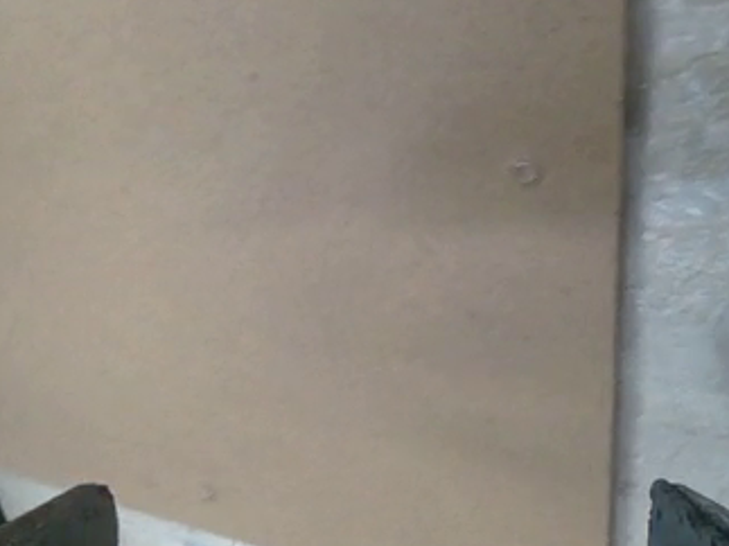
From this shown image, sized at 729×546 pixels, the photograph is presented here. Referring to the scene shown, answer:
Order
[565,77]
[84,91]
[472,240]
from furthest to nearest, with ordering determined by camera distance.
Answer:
[84,91] > [472,240] > [565,77]

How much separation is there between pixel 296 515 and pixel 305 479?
0.01 meters

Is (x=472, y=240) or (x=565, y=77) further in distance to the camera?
(x=472, y=240)

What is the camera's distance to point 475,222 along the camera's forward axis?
169 mm

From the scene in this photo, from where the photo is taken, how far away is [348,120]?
17.2 cm

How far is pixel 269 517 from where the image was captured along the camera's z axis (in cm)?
24.9

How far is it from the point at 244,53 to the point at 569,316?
74mm

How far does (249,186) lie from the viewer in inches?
7.60

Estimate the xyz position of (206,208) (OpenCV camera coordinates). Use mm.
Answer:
(-32, -13, 202)

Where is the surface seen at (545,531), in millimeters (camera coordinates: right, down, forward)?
(37, 53, 199)

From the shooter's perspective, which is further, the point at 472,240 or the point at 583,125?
the point at 472,240

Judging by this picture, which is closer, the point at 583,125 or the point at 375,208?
the point at 583,125

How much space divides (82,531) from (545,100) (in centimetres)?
9.1

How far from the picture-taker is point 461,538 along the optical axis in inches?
8.41

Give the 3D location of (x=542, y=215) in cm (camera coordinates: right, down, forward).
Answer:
(2.9, -0.9, 16.1)

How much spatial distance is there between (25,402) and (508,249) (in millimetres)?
162

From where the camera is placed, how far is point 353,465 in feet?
0.72

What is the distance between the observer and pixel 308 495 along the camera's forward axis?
9.29 inches

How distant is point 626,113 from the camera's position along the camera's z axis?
0.475ft

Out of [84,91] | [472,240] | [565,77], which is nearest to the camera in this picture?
[565,77]

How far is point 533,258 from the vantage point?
0.17 meters

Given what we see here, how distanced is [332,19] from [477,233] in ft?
0.14

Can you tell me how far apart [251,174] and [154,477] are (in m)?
0.11
